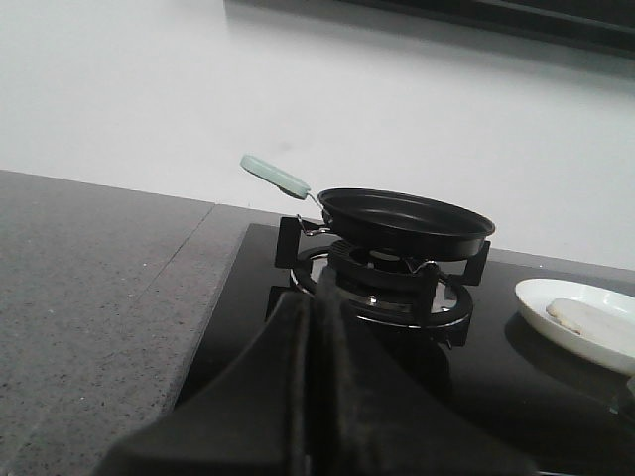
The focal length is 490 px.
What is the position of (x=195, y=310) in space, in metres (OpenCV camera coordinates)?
(-0.097, 0.075, 0.386)

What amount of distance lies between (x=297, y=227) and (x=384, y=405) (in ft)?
1.247

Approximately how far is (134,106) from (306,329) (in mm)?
673

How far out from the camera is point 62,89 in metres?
0.690

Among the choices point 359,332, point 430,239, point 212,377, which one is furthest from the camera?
point 430,239

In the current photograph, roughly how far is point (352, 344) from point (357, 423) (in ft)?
0.091

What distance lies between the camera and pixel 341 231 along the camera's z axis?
41.8 cm

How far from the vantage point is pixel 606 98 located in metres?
0.721

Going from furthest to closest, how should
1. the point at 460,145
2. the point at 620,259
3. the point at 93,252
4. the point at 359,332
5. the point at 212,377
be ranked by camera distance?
the point at 620,259 > the point at 460,145 > the point at 93,252 > the point at 212,377 > the point at 359,332

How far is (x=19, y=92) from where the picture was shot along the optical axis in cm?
69.0

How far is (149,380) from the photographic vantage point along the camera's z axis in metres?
0.290

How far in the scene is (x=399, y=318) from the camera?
40.6 cm

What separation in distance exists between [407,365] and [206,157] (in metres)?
0.478

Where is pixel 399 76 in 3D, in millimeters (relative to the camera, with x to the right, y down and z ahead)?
(116, -199, 698)

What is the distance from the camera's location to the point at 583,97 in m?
0.718

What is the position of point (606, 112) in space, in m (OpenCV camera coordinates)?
(0.427, -0.153, 0.726)

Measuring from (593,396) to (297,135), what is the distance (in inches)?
19.58

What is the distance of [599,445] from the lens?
0.965 feet

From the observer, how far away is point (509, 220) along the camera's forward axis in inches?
30.03

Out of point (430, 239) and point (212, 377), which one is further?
point (430, 239)

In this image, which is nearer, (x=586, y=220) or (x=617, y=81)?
(x=617, y=81)

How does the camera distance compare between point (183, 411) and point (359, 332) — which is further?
point (359, 332)

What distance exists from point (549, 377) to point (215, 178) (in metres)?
0.520
